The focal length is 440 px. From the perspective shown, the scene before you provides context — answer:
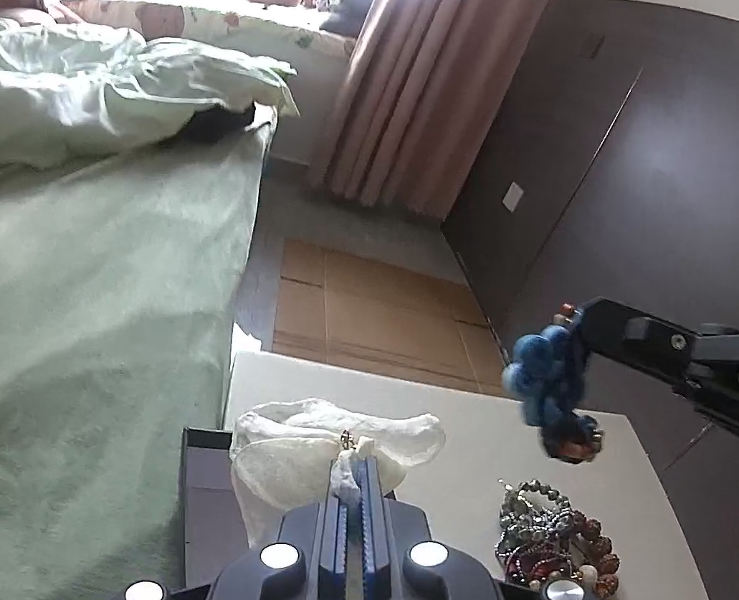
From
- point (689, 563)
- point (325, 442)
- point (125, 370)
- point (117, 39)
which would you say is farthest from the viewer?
point (117, 39)

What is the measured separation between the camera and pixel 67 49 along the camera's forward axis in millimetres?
752

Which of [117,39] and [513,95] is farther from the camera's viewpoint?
[513,95]

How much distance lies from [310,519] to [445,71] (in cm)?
164.7

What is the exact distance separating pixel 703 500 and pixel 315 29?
187.7 centimetres

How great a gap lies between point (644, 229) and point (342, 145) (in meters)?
1.115

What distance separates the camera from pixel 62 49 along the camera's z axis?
73.9 centimetres

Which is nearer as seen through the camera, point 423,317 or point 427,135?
point 423,317

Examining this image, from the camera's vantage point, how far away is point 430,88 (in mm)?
1488

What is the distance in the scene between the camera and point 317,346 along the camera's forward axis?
3.461 feet

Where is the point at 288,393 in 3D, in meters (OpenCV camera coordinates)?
(-0.059, 0.067, 0.313)

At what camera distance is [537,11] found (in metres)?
1.367

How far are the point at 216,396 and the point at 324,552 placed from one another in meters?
0.237

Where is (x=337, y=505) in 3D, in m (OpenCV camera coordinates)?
(-0.007, 0.046, 0.092)

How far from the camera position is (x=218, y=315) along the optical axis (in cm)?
36.0

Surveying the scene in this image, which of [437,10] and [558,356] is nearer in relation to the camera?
[558,356]

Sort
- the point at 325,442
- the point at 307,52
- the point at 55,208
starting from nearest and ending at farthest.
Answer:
the point at 325,442
the point at 55,208
the point at 307,52

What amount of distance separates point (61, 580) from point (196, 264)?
0.308 metres

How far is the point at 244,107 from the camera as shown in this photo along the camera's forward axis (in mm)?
700

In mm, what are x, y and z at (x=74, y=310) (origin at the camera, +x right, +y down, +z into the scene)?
(-228, 1, 288)

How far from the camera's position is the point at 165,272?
1.210 feet

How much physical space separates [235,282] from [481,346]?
3.369 feet

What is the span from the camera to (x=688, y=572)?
286mm
